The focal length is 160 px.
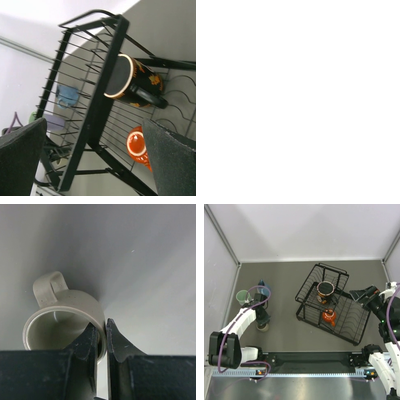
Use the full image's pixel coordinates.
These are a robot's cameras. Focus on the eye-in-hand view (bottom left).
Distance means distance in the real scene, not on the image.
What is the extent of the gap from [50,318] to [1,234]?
0.269 ft

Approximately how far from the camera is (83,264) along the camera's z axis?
0.478 ft

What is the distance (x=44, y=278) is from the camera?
12.2 cm

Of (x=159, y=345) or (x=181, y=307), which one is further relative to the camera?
(x=159, y=345)

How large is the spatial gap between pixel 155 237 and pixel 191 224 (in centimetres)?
3.1

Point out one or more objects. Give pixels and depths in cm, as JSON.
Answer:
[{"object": "beige mug", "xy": [66, 310], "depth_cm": 11.6}]

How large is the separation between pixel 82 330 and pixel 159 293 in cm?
9.0

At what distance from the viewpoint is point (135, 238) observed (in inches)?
5.31

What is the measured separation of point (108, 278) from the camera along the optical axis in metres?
0.154

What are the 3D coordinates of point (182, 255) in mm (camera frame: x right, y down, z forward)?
(78, -43, 145)

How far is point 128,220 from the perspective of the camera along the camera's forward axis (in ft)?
0.417

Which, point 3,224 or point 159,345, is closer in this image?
point 3,224

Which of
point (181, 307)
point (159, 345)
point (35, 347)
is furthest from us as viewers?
point (159, 345)

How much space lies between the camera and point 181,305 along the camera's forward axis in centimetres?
17.6

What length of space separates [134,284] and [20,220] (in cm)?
11.3

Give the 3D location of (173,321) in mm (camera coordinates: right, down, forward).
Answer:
(90, 24, 189)

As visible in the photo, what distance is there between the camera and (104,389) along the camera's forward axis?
0.267 meters

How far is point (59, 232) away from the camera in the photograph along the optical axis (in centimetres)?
13.0
